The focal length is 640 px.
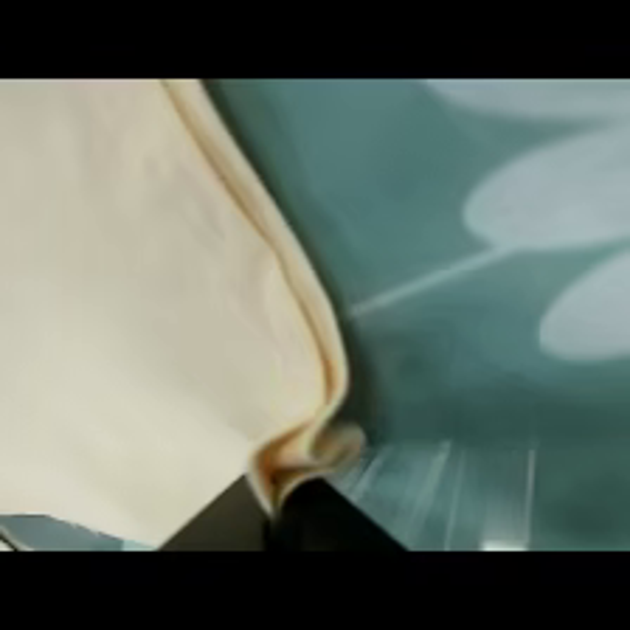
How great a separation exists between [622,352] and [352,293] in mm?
52

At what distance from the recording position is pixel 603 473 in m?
0.135

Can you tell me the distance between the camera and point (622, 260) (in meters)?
0.104

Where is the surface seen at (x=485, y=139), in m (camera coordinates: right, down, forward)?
(0.034, -0.034, 0.103)

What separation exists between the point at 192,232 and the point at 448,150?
60mm

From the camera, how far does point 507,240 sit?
0.112 meters

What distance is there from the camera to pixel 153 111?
13.0 centimetres

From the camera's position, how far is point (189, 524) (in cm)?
14.2

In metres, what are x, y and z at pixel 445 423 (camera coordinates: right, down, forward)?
(0.040, 0.017, 0.149)

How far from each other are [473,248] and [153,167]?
0.069 m

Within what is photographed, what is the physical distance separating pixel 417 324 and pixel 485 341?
0.55 inches

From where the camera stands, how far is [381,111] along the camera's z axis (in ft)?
0.359

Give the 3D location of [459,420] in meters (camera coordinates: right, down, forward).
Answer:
(0.042, 0.016, 0.146)

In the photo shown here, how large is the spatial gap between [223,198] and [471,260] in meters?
0.052

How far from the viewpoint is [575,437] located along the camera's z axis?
0.435 feet

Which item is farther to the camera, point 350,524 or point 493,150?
point 350,524

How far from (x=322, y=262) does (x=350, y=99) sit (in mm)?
36

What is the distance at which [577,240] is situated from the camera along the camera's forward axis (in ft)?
0.348

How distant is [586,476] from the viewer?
0.138 metres
